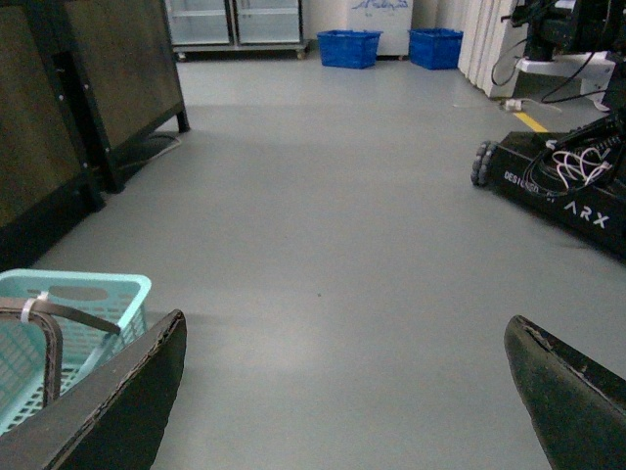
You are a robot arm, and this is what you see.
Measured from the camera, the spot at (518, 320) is 93 millimeters away.
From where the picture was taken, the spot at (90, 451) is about 63 millimeters away.
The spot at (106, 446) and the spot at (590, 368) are 92 millimeters apart.
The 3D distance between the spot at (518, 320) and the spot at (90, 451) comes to 92 millimeters.
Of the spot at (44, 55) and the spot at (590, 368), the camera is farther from the spot at (44, 55).
